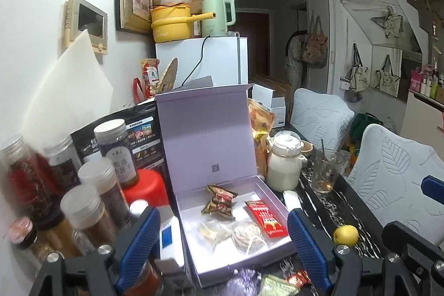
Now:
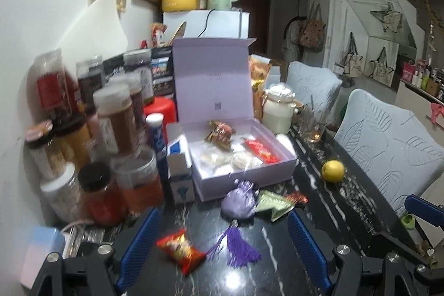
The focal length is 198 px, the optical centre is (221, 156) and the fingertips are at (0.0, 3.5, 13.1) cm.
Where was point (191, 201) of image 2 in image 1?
[189, 287]
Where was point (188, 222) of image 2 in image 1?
out of view
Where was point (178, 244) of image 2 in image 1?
out of view
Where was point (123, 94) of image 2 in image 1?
[92, 205]
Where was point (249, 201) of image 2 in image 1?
[249, 292]
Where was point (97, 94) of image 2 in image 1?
[64, 206]
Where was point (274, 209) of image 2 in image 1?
out of view
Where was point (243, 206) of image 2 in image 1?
out of view
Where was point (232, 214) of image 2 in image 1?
out of view
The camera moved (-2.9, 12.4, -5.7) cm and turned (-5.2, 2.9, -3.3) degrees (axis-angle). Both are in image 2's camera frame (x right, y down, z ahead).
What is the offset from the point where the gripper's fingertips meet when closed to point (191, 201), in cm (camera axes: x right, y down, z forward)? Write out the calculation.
In image 1: (189, 287)
Lens distortion: too large to triangulate
Estimated depth ≈ 38.3 cm
Right of the camera ≈ -6.0 cm
Down from the camera ≈ 9.1 cm
Offset = (right, down, depth) - fingertips = (-6.0, 9.1, 38.3) - (0.0, 3.5, 13.1) = (-6.0, 5.6, 25.2) cm
Between the fingers? no
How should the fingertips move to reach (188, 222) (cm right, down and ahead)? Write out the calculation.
In image 1: out of view, so can't triangulate
Estimated depth ≈ 34.2 cm
Right of the camera ≈ -6.0 cm
Down from the camera ≈ 12.0 cm
Offset = (right, down, depth) - fingertips = (-6.0, 12.0, 34.2) - (0.0, 3.5, 13.1) = (-6.0, 8.5, 21.1) cm
Between the fingers? no
